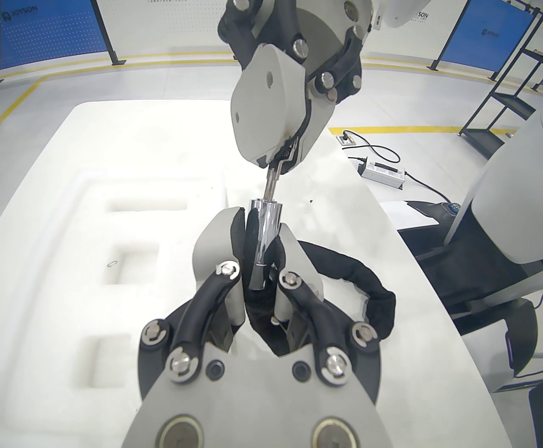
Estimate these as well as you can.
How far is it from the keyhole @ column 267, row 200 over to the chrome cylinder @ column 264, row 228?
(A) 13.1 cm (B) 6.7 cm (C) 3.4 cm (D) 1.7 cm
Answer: D
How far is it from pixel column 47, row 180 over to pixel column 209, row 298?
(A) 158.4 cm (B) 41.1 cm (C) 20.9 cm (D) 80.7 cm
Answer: B
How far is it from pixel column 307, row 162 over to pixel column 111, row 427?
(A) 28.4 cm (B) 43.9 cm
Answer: B
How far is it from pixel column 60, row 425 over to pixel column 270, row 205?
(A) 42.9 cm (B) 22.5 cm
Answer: B
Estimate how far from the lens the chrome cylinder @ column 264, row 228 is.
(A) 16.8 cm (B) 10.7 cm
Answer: B
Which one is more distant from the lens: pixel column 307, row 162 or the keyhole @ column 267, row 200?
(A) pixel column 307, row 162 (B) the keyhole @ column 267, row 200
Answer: A
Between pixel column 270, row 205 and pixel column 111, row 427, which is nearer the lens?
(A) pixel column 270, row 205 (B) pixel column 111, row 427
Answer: A
